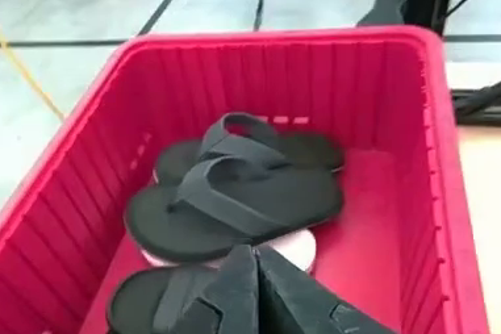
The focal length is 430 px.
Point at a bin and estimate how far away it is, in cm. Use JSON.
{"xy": [349, 83], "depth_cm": 60.5}
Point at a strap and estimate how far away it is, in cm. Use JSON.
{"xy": [255, 147], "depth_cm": 57.8}
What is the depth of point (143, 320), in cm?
41.9
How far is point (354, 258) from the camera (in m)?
0.553
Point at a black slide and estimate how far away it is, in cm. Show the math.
Location: (303, 149)
Endpoints: (164, 151), (326, 138)
Apparent size = √((326 − 164)² + (151 − 138)²) = 163 px
Physical size ≈ 25.1 cm
Distance = focal length × physical size ÷ apparent size = 430 × 25.1 ÷ 163 = 66.2 cm
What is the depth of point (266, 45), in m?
0.594
